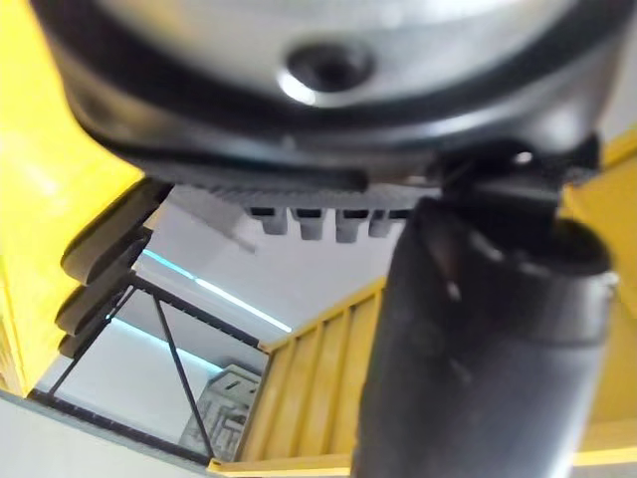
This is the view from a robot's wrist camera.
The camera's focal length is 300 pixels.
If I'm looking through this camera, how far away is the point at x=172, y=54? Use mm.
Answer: Close to 42 millimeters.
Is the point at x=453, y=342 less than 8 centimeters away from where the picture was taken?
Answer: yes
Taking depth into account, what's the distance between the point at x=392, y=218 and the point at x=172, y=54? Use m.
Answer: Best guess: 0.074 meters.
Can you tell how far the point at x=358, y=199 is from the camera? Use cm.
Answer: Around 7.1 centimeters.
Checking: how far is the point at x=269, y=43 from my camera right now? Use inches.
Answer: It's 1.6 inches away.
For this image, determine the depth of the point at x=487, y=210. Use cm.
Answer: 5.0 centimeters or so.
